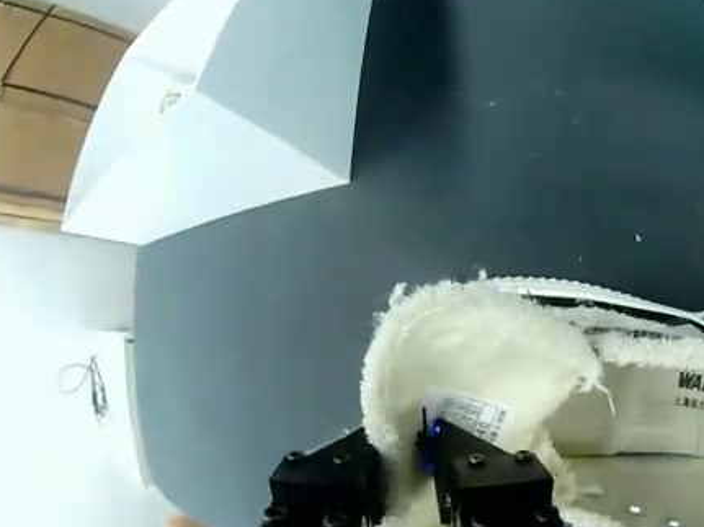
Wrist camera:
What distance is the fleecy tongue at pixel 463,376 from the camera at? (Unit: centimeters) Just the number.
9.8
Can you tell if pixel 618,198 is closer to the camera than pixel 133,139? Write 1 for yes and 0 for no.
1
What distance separates pixel 389,85 from the camera? (Unit: centimeters) Just the number.
25.6
Which is nearer in depth, pixel 358,88 or pixel 222,108?
pixel 222,108
What's the depth to pixel 387,183? (Unit: centimeters) Just the number.
23.8
